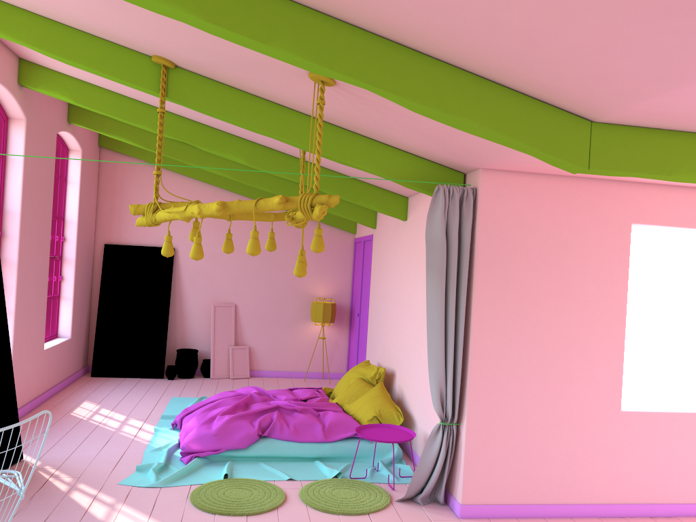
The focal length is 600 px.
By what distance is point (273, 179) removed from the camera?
889cm

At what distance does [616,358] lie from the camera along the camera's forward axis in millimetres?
5256

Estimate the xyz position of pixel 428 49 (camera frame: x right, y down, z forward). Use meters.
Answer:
(0.42, -1.14, 3.15)

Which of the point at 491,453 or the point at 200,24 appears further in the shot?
the point at 491,453

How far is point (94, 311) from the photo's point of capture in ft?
33.7

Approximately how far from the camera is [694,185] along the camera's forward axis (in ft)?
17.3

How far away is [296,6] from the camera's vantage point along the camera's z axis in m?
3.10

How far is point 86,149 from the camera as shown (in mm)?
9459

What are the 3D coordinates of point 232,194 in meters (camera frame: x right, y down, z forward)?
(-2.04, -1.30, 10.63)

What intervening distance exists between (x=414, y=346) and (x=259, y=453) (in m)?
2.01

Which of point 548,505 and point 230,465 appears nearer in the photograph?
point 548,505

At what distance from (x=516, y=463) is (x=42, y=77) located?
6301 mm

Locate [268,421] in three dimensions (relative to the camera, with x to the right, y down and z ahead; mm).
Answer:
(-835, 1621, 6353)

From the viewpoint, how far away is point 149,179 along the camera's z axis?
10.4 metres

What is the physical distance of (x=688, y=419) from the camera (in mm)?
5373

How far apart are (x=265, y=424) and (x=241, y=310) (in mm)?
4555

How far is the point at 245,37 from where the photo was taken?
10.0 ft

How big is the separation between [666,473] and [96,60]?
5997 millimetres

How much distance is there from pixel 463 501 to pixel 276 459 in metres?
2.08

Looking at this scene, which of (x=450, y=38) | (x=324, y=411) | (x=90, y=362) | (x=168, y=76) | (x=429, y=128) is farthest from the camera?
(x=90, y=362)

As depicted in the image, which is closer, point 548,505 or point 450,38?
point 450,38

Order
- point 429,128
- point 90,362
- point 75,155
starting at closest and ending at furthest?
point 429,128, point 75,155, point 90,362

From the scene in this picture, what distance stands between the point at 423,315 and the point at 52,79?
15.9 ft
